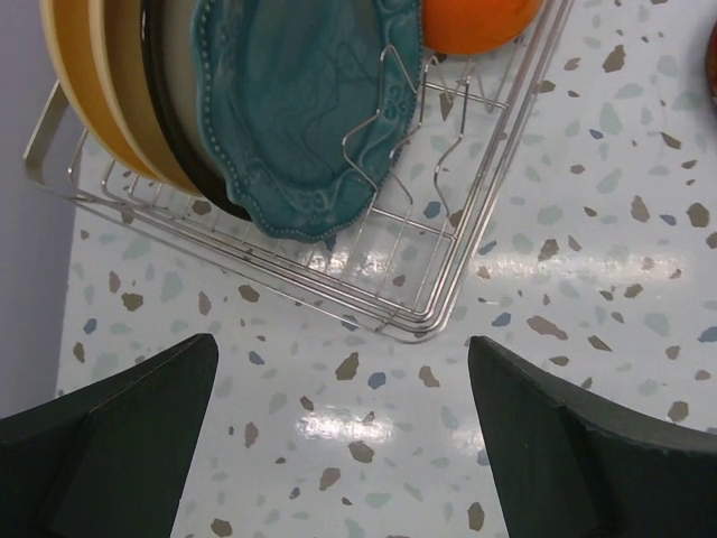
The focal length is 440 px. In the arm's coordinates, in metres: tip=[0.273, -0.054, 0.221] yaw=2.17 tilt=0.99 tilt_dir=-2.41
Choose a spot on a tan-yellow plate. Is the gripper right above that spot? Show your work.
Tan-yellow plate: pixel (61, 27)
Spot straight below the gripper: (402, 338)
Error right in the picture ~ -0.142 m
Error up in the picture ~ 0.148 m
Picture right, in the arm's axes = (cos(yaw), sin(yaw)) = (cos(2.17), sin(2.17)) = (-0.564, 0.826)
Picture up, in the arm's axes = (-sin(yaw), cos(yaw)) = (-0.826, -0.564)
Move = error right * picture right + error up * picture up = -0.142 * (-0.564, 0.826) + 0.148 * (-0.826, -0.564) = (-0.042, -0.201) m
Goal = tip + move = (0.273, -0.054) + (-0.042, -0.201) = (0.231, -0.255) m
Length of the move = sqrt((-0.042)**2 + (-0.201)**2) = 0.205 m
Lined up (within 0.02 m)? 0.205 >= 0.02, so no
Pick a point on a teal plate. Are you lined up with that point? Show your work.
Teal plate: pixel (289, 79)
Spot straight below the gripper: (402, 338)
Error right in the picture ~ -0.049 m
Error up in the picture ~ 0.147 m
Picture right, in the arm's axes = (cos(yaw), sin(yaw)) = (cos(2.17), sin(2.17)) = (-0.564, 0.826)
Picture up, in the arm's axes = (-sin(yaw), cos(yaw)) = (-0.826, -0.564)
Move = error right * picture right + error up * picture up = -0.049 * (-0.564, 0.826) + 0.147 * (-0.826, -0.564) = (-0.094, -0.123) m
Goal = tip + move = (0.273, -0.054) + (-0.094, -0.123) = (0.179, -0.177) m
Length of the move = sqrt((-0.094)**2 + (-0.123)**2) = 0.155 m
Lined up (within 0.02 m)? 0.155 >= 0.02, so no
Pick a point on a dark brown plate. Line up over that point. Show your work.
Dark brown plate: pixel (205, 178)
Spot straight below the gripper: (402, 338)
Error right in the picture ~ -0.093 m
Error up in the picture ~ 0.088 m
Picture right, in the arm's axes = (cos(yaw), sin(yaw)) = (cos(2.17), sin(2.17)) = (-0.564, 0.826)
Picture up, in the arm's axes = (-sin(yaw), cos(yaw)) = (-0.826, -0.564)
Move = error right * picture right + error up * picture up = -0.093 * (-0.564, 0.826) + 0.088 * (-0.826, -0.564) = (-0.020, -0.126) m
Goal = tip + move = (0.273, -0.054) + (-0.020, -0.126) = (0.253, -0.180) m
Length of the move = sqrt((-0.020)**2 + (-0.126)**2) = 0.128 m
Already lined up (within 0.02 m)? 0.128 >= 0.02, so no
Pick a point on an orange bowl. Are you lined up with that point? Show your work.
Orange bowl: pixel (459, 27)
Spot straight below the gripper: (402, 338)
Error right in the picture ~ 0.051 m
Error up in the picture ~ 0.225 m
Picture right, in the arm's axes = (cos(yaw), sin(yaw)) = (cos(2.17), sin(2.17)) = (-0.564, 0.826)
Picture up, in the arm's axes = (-sin(yaw), cos(yaw)) = (-0.826, -0.564)
Move = error right * picture right + error up * picture up = 0.051 * (-0.564, 0.826) + 0.225 * (-0.826, -0.564) = (-0.215, -0.085) m
Goal = tip + move = (0.273, -0.054) + (-0.215, -0.085) = (0.058, -0.139) m
Length of the move = sqrt((-0.215)**2 + (-0.085)**2) = 0.231 m
Lined up (within 0.02 m)? 0.231 >= 0.02, so no
